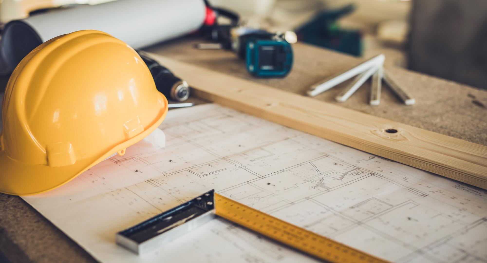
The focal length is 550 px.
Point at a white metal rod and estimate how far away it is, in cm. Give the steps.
Location: (344, 75)
Opposite edges: (307, 93), (384, 57)
Size in pixels = √((384 − 307)² + (93 − 57)²) = 85 px
Actual size ≈ 18.0 cm
Distance = focal length × actual size / size in pixels = 550 × 18.0 / 85 = 116.5 cm
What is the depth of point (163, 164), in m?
0.90
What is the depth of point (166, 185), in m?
0.85
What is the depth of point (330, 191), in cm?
83.5
